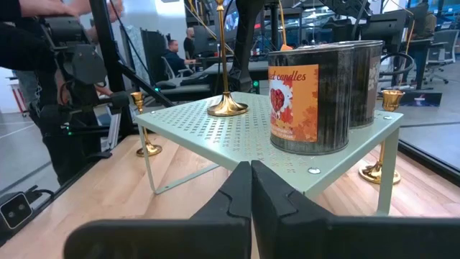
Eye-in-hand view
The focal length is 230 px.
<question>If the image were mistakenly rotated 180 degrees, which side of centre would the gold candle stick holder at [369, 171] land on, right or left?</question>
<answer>left</answer>
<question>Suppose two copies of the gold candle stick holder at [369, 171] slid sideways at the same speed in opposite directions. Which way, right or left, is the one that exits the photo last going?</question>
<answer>left</answer>
